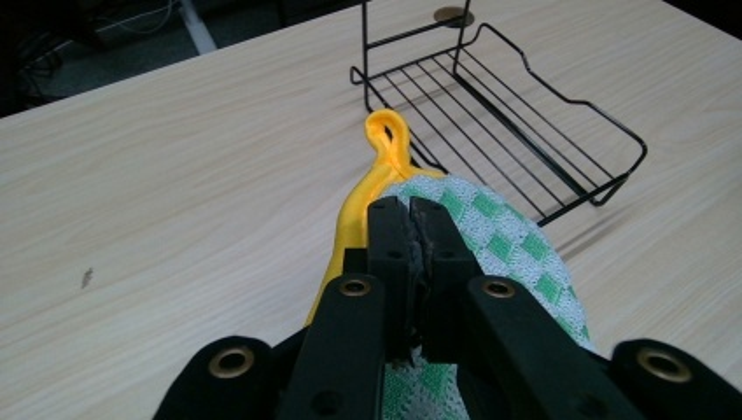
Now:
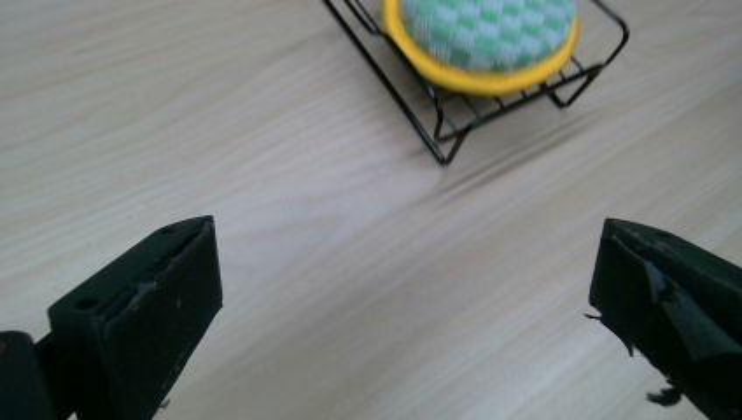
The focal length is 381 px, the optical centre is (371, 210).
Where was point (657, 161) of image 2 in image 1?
[694, 251]
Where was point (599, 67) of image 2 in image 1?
[625, 176]
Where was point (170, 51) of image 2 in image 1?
[266, 179]
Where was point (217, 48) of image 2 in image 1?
[302, 173]
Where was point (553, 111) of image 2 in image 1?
[590, 209]
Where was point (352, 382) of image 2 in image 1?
out of view
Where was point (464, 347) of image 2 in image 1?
out of view
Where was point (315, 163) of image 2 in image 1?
hidden
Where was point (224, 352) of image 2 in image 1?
out of view
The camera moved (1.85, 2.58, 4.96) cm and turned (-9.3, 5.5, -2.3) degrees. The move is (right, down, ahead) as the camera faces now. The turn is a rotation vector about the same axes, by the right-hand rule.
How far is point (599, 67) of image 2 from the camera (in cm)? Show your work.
Same point in image 1: (625, 176)
Lens distortion: small
Without the rotation = (625, 176) rotated by (9.3, -5.5, 2.3) degrees = (583, 125)
Disparity in y = 125 - 67 = 58 px
Pixels from centre = 125 - 210 = -85 px
Depth = (focal length · move down - pixels from centre · move ahead) / disparity = (381 · 2.58 - (-85) · 4.96) / 58 = (982.98 - (-421.6)) / 58 = 1404.58 / 58 = 24.2 cm
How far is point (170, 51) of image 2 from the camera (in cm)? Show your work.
Same point in image 1: (266, 179)
Lens distortion: small
Without the rotation = (266, 179) rotated by (9.3, -5.5, 2.3) degrees = (224, 108)
Disparity in y = 108 - 51 = 57 px
Pixels from centre = 108 - 210 = -102 px
Depth = (focal length · move down - pixels from centre · move ahead) / disparity = (381 · 2.58 - (-102) · 4.96) / 57 = (982.98 - (-505.92)) / 57 = 1488.9 / 57 = 26.1 cm
